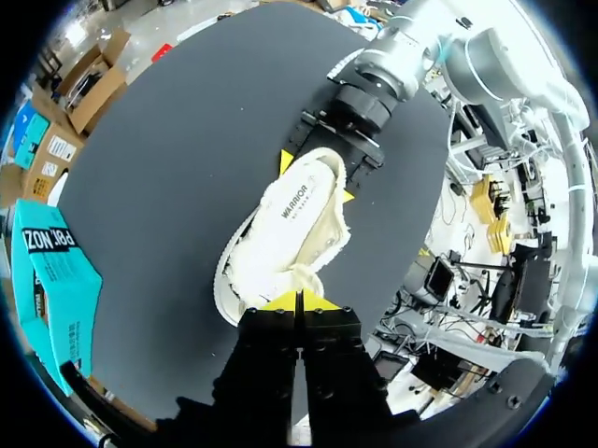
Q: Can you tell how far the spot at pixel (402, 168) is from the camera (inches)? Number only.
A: 13.4
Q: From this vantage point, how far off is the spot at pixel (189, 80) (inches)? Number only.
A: 10.0
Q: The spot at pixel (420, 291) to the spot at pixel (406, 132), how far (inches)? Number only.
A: 35.0
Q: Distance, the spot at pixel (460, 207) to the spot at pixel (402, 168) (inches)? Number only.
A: 70.2
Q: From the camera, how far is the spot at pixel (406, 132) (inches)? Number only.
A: 14.0
